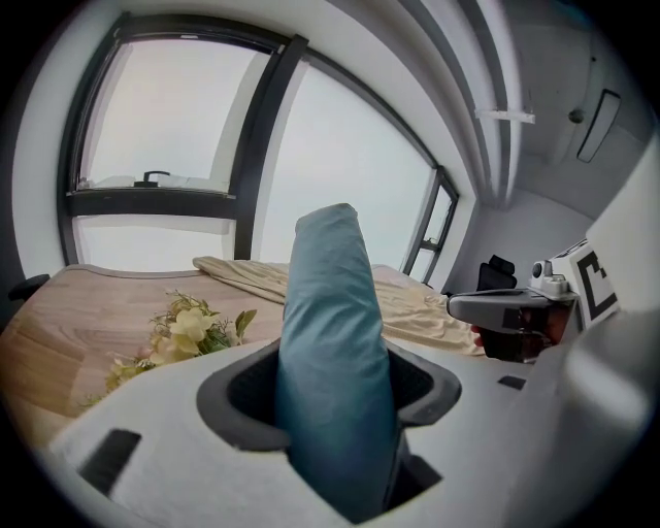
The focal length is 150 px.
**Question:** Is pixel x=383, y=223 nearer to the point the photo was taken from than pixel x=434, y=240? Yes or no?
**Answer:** yes

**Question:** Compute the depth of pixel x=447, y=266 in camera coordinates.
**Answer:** 208.4cm

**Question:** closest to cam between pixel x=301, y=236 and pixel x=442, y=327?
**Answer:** pixel x=301, y=236

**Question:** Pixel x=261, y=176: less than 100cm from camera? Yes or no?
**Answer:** yes

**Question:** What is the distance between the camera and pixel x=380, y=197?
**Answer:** 112.3cm

